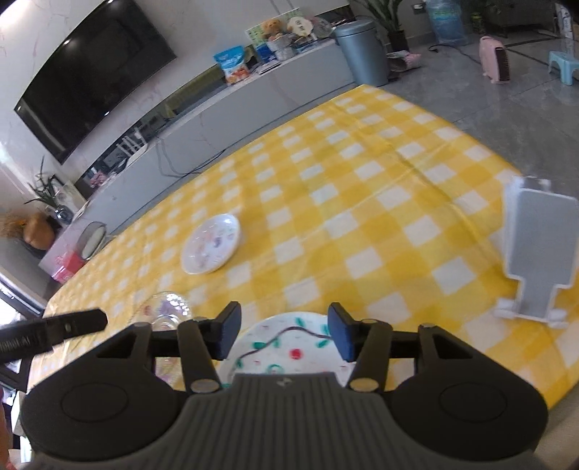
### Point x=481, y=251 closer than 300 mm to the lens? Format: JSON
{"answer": true}

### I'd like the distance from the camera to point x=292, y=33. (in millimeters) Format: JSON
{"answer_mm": 1304}

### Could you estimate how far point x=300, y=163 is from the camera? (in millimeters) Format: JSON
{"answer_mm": 386}

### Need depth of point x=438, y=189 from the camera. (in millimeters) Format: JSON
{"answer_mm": 247}

